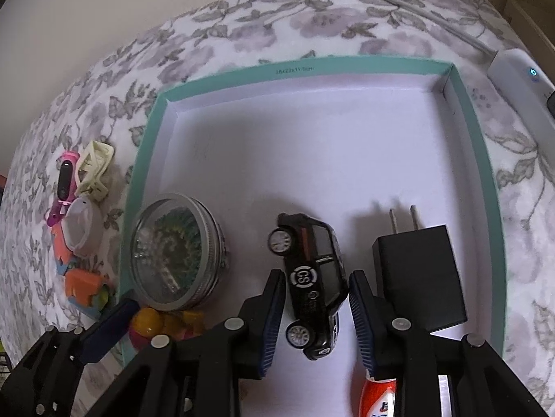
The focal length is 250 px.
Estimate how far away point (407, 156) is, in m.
0.151
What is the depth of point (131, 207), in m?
0.141
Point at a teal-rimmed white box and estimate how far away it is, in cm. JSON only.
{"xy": [145, 152], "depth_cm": 15.3}
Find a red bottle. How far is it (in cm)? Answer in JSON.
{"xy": [377, 413], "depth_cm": 9.7}
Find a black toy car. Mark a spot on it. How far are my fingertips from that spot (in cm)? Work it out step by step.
Where the fingertips would meet: at (317, 280), depth ≈ 12.9 cm
Black toy car: at (312, 283), depth ≈ 10.5 cm
Forward = object depth − fingertip depth = 10.5 − 12.9 = -2.4 cm
Right of the fingertips ≈ -0.2 cm
Down from the fingertips ≈ -0.6 cm
Straight-line distance = √(forward² + right² + down²) = √((-2.4)² + (-0.2)² + (-0.6)²) = 2.5 cm
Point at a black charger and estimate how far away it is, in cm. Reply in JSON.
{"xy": [420, 274], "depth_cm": 10.7}
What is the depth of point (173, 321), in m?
0.112
